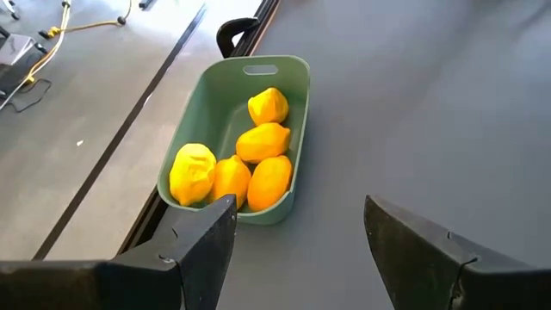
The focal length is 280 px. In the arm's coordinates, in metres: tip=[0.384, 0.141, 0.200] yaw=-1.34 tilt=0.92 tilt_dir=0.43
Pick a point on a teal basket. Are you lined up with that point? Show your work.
Teal basket: at (215, 121)
Spot straight below the gripper: (340, 279)
Error right in the image ≈ -0.147 m
Error up in the image ≈ 0.206 m
Image right, in the arm's axes = (cos(yaw), sin(yaw)) = (cos(-1.34), sin(-1.34)) = (0.229, -0.973)
Image up, in the arm's axes = (-sin(yaw), cos(yaw)) = (0.973, 0.229)
Move = error right * image right + error up * image up = -0.147 * (0.229, -0.973) + 0.206 * (0.973, 0.229) = (0.167, 0.190) m
Target = tip + move = (0.384, 0.141) + (0.167, 0.190) = (0.551, 0.331) m
Length of the move = sqrt(0.167^2 + 0.190^2) = 0.253 m
Lined up (within 0.02 m)? 0.253 >= 0.02, so no
